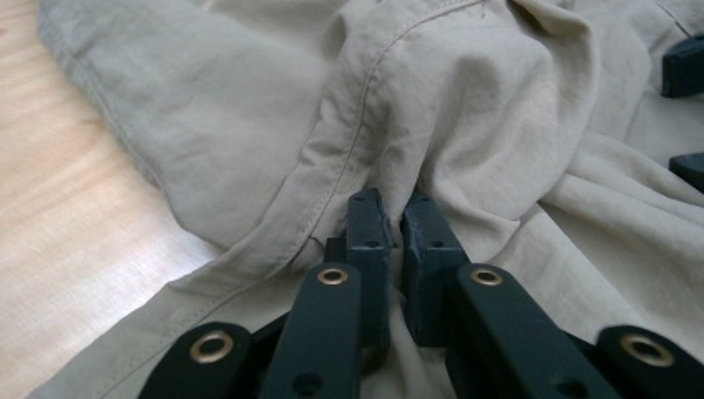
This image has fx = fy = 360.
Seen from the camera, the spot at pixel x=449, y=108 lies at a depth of 9.8 cm.
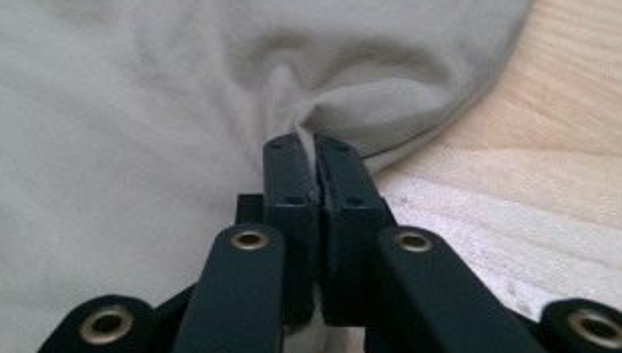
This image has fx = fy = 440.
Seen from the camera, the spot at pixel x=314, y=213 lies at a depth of 8.0 cm.
